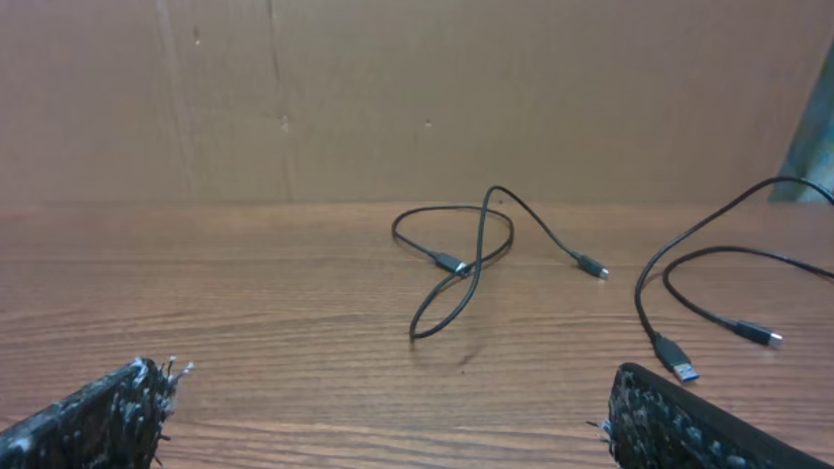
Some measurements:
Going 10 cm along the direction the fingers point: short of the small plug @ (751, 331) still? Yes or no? yes
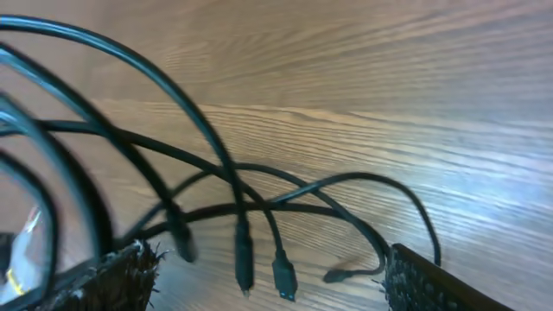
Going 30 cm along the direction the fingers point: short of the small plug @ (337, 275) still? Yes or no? no
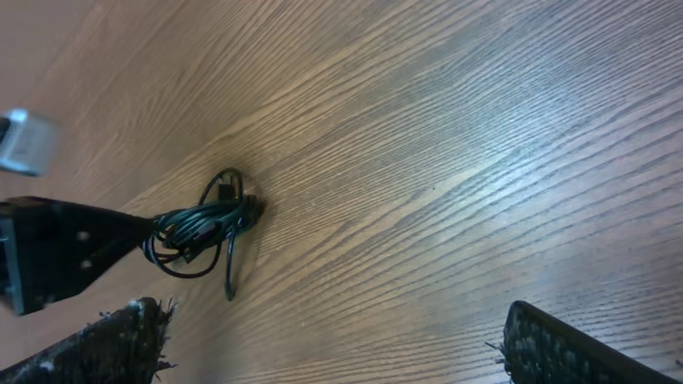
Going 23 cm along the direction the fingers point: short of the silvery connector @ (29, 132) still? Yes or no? no
